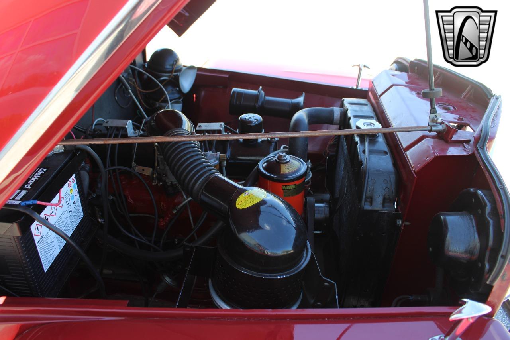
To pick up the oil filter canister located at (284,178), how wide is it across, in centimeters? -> Close to 11.2 centimetres.
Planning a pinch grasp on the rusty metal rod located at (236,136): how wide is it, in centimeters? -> 1.0 centimetres wide.
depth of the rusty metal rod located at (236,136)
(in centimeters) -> Looks like 94.8 centimetres.
